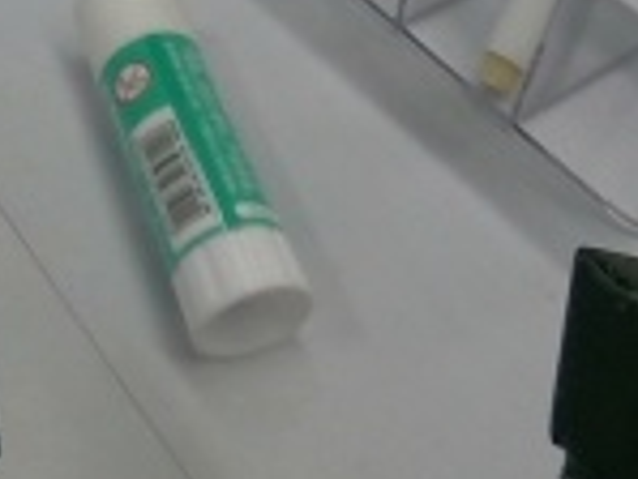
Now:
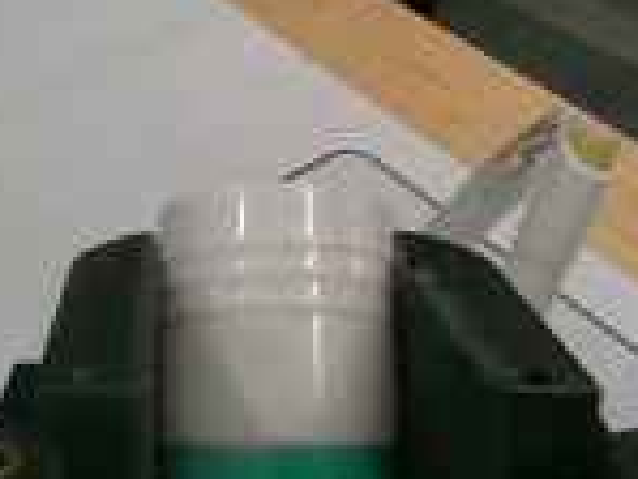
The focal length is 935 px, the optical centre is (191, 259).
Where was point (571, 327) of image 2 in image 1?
out of view
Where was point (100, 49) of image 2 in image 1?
out of view
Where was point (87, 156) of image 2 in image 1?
out of view
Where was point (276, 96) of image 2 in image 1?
out of view
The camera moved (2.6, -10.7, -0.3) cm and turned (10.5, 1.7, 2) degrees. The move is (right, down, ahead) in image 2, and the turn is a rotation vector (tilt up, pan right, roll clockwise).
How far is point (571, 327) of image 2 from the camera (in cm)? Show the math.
In image 1: out of view, so can't triangulate
Depth ≈ 32.5 cm
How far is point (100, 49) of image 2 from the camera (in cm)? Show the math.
In image 1: out of view, so can't triangulate
Depth ≈ 44.5 cm
